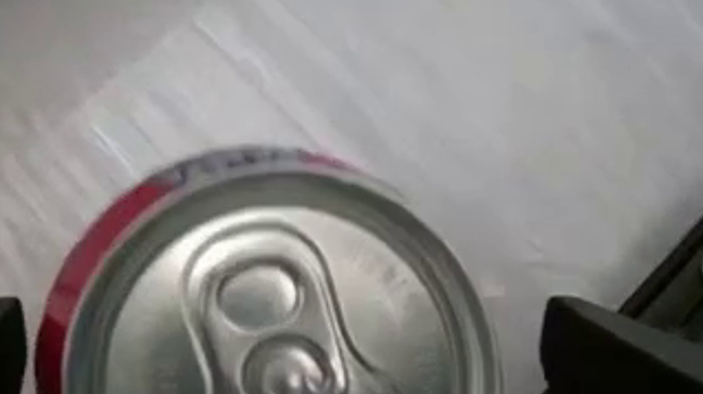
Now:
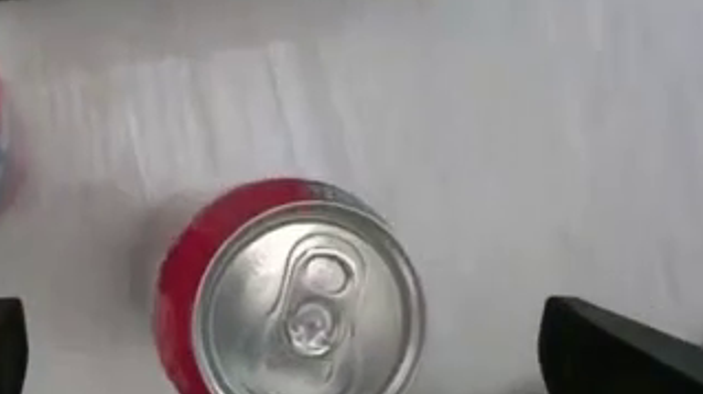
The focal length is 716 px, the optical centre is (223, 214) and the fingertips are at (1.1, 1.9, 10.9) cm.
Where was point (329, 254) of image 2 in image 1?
[245, 260]
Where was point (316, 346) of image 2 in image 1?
out of view
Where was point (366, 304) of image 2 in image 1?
[354, 301]
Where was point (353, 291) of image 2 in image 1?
[318, 293]
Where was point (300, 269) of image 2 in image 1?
[213, 311]
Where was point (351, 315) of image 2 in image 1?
[340, 333]
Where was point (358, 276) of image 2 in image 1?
[311, 265]
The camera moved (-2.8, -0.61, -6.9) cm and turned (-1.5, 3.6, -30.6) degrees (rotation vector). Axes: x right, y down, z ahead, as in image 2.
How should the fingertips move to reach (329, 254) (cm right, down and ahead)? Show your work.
Same point in image 1: (245, 260)
Lens distortion: small
Without the rotation = (245, 260) rotated by (1.5, -3.6, 30.6) degrees = (181, 235)
Disparity in x = 181 − 329 = -148 px
Pixels from centre = 181 − 223 = -42 px
Depth = (focal length × move right − pixels from centre × move ahead) ÷ disparity = (716 × (-2.8) − (-42) × (-6.9)) ÷ (-148) = (-2004.8 − 289.8) ÷ (-148) = -2294.6 ÷ (-148) = 15.5 cm
Right of the camera = (x − centre x) × depth ÷ focal length = (329 − 223) × 15.5 ÷ 716 = 2.3 cm
Down from the camera = (y − centre y) × depth ÷ focal length = (254 − 214) × 15.5 ÷ 716 = 0.9 cm
Offset = (right, down, depth) − fingertips = (2.3, 0.9, 15.5) − (1.1, 1.9, 10.9) = (1.2, -1.0, 4.6) cm
Would the fingertips close on that exact spot? no
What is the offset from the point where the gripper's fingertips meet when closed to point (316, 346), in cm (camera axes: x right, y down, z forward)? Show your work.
Same point in image 1: out of view, so can't triangulate
Depth ≈ 15.3 cm
Right of the camera = (x − centre x) × depth ÷ focal length = (316 − 223) × 15.3 ÷ 716 = 2.0 cm
Down from the camera = (y − centre y) × depth ÷ focal length = (346 − 214) × 15.3 ÷ 716 = 2.8 cm
Offset = (right, down, depth) − fingertips = (2.0, 2.8, 15.3) − (1.1, 1.9, 10.9) = (0.9, 0.9, 4.4) cm
Would the fingertips close on that exact spot? no
